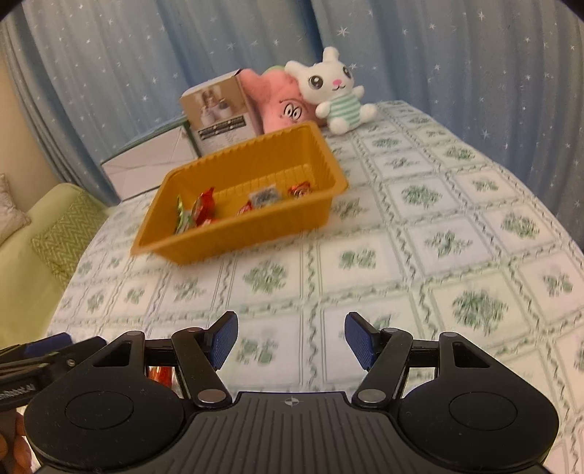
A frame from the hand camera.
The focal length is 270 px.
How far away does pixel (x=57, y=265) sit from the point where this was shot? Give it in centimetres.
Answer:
92.1 cm
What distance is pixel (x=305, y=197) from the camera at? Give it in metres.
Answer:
0.272 m
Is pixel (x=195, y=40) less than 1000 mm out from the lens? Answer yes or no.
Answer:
yes
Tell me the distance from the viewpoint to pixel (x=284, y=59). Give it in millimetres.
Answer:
588 mm
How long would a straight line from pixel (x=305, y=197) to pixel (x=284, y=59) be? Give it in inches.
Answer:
21.8 in
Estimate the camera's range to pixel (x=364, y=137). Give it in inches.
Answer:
18.8 in
